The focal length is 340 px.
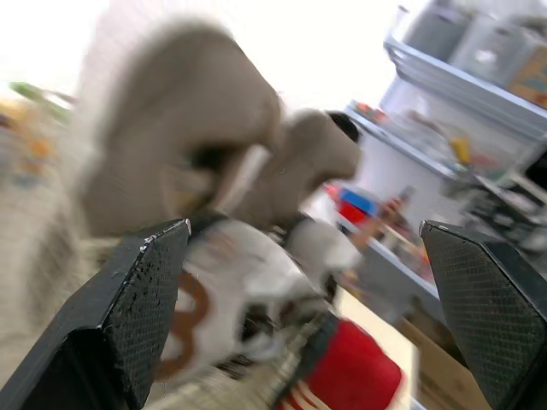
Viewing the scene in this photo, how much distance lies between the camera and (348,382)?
0.22m

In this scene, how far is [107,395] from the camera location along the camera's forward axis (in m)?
0.06

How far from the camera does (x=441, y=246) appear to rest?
0.305ft

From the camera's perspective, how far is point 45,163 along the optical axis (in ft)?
1.59

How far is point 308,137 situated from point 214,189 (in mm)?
121

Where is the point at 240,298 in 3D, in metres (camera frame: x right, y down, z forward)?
(-0.017, 0.047, 0.172)

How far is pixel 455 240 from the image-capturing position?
8.6cm

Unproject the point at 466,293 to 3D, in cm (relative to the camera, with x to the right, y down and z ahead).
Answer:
(4.6, 2.1, 7.9)

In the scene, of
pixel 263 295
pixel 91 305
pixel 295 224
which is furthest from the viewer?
pixel 295 224

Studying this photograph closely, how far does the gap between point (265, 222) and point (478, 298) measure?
0.780ft

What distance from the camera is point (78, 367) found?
0.06 metres

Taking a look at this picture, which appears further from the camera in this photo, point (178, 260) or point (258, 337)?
point (258, 337)

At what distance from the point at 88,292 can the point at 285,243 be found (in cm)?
22.7

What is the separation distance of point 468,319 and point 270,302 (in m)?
0.12

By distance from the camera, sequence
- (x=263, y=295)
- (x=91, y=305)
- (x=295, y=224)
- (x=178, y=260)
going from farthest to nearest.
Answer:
(x=295, y=224), (x=263, y=295), (x=178, y=260), (x=91, y=305)

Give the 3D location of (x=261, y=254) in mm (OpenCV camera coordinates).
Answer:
(-7, 26, 184)

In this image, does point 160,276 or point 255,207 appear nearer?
point 160,276

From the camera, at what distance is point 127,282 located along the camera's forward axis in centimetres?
6.5

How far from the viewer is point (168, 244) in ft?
0.28

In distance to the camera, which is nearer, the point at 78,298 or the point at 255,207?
the point at 78,298

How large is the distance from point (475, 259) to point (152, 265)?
0.242ft

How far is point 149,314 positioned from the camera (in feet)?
0.24
